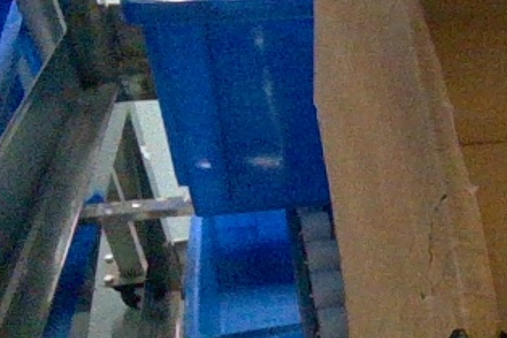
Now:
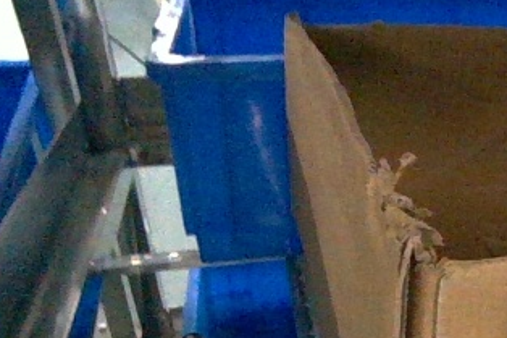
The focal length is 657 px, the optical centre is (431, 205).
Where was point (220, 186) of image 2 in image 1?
[211, 135]
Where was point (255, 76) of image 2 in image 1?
[245, 15]
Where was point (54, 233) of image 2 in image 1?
[40, 179]
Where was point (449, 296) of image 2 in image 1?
out of view
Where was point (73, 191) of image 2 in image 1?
[61, 130]
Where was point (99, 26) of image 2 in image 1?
out of view
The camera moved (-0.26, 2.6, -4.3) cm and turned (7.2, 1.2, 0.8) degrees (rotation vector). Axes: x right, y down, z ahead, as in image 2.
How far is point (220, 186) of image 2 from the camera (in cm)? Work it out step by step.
Same point in image 1: (211, 135)
Lens distortion: small
Corrected for the turn = (211, 135) rotated by (-7.2, -1.2, -0.8) degrees = (196, 221)
Disparity in y = 221 - 186 = 35 px
Pixels from centre = 221 - 205 = 16 px
Depth = (focal length * move down - pixels from centre * move ahead) / disparity = (657 * 2.6 - 16 * (-4.3)) / 35 = (1708.2 - (-68.8)) / 35 = 1777 / 35 = 50.8 cm
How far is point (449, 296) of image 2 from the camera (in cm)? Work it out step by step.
Same point in image 1: out of view, so can't triangulate
Depth ~ 16.5 cm
